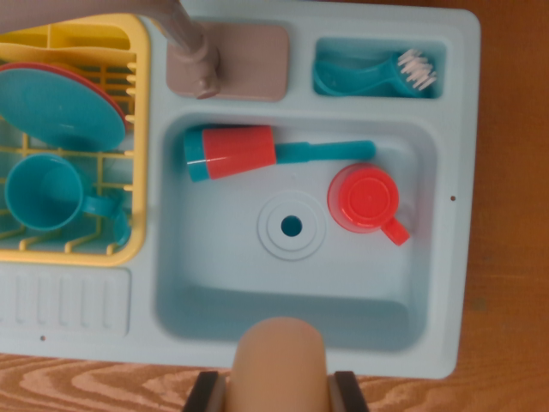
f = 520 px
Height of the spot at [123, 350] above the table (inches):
4
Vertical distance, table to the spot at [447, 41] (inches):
4
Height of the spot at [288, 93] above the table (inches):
4
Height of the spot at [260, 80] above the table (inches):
4
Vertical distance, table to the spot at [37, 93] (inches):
4
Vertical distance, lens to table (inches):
19
